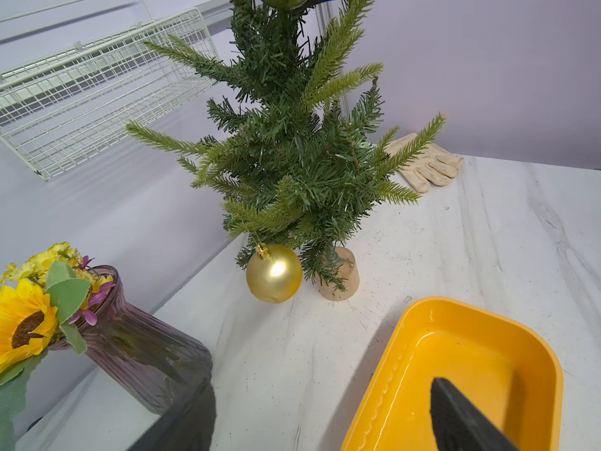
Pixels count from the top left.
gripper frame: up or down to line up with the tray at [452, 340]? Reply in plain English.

For pointing at the tray at [452, 340], the required vertical shift in the end effector's frame is down.

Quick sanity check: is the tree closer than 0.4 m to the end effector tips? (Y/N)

Y

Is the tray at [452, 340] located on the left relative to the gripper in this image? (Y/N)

N

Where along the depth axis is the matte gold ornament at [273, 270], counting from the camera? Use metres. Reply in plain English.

The distance from the camera to the matte gold ornament at [273, 270] comes out to 0.263 m.

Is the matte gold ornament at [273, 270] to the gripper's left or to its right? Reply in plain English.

With respect to the fingers, the matte gold ornament at [273, 270] is located on the left.

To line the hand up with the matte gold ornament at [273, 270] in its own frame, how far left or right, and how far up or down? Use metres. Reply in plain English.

Aligning the claw with the matte gold ornament at [273, 270] in the gripper's frame takes 0.050 m to the left and 0.056 m down.

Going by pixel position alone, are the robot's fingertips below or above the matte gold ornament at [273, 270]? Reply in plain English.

The robot's fingertips appear below the matte gold ornament at [273, 270] in the photo.

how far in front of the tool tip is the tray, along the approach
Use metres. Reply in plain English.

The gripper's remaining advance to be level with the tray is 0.216 m.

